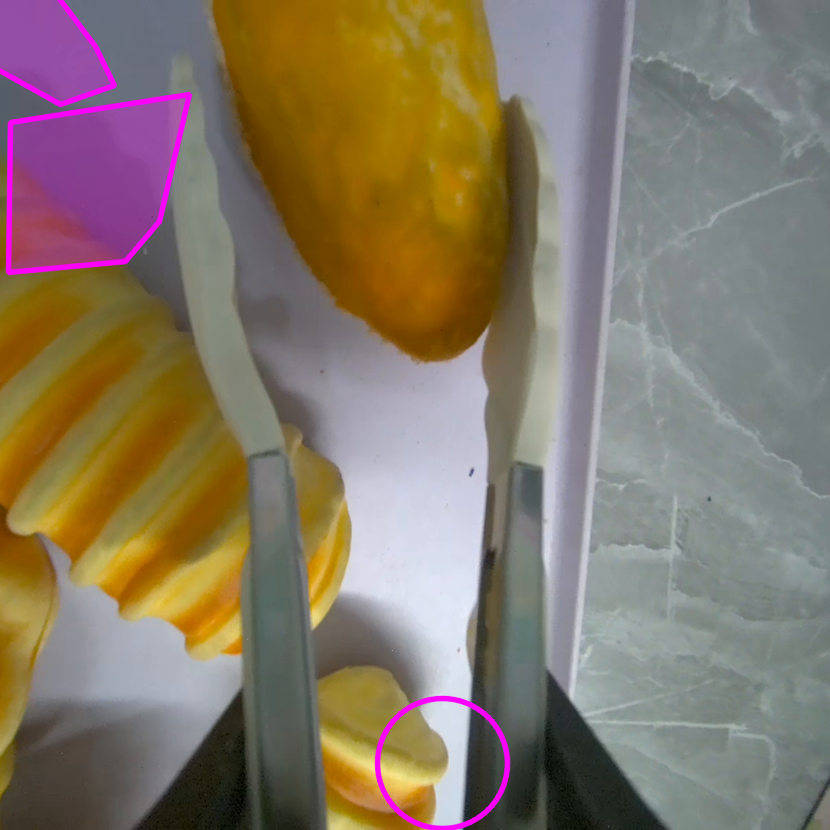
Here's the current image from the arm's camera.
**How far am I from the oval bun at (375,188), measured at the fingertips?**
The Euclidean distance from the gripper fingertips to the oval bun at (375,188) is 0.095 m.

